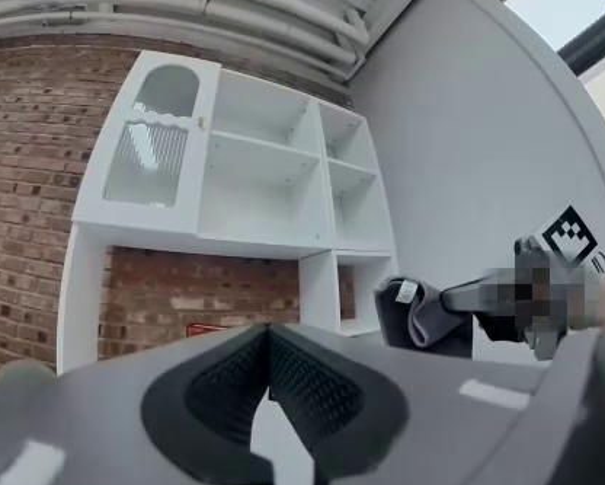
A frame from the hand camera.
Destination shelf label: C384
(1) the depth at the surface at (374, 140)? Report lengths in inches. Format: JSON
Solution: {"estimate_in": 53.5}
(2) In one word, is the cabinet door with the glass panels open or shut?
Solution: Shut
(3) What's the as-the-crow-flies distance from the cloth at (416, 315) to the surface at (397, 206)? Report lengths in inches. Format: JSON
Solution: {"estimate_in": 42.8}
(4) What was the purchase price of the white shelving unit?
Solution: The photo cannot show that.
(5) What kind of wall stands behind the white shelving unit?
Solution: A brick wall stands behind the unit.
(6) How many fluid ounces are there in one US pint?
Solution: 16 fluid ounces
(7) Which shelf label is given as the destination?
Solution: C384
